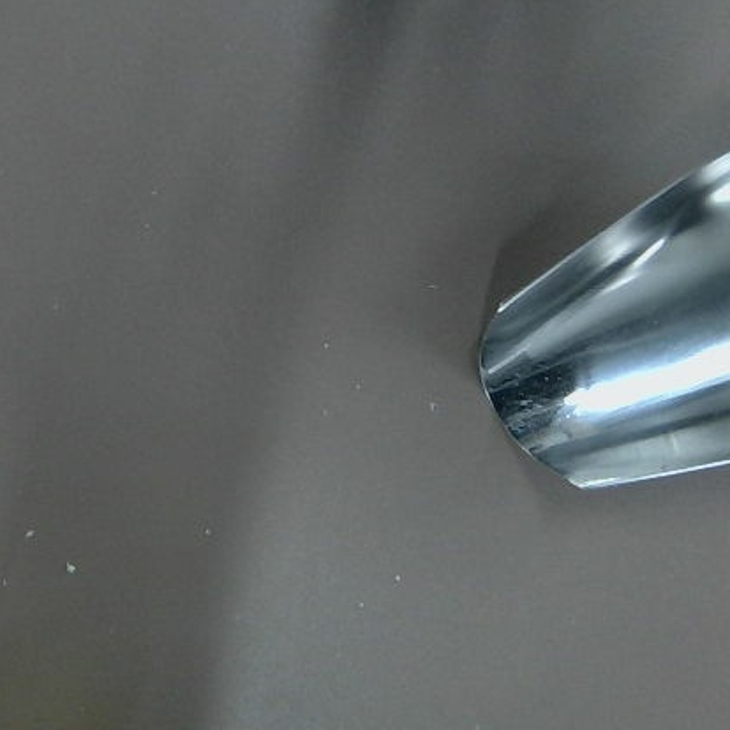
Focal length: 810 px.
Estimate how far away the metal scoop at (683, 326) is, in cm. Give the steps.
Real size ≈ 9.3 cm
Edge pixels: (656, 196), (712, 466)
Size in the image = √((712 - 656)² + (466 - 196)²) = 276 px
Distance = focal length · real size / size in the image = 810 · 9.3 / 276 = 27.3 cm
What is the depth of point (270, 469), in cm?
29.4
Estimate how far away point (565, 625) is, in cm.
29.1
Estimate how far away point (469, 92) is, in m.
0.289
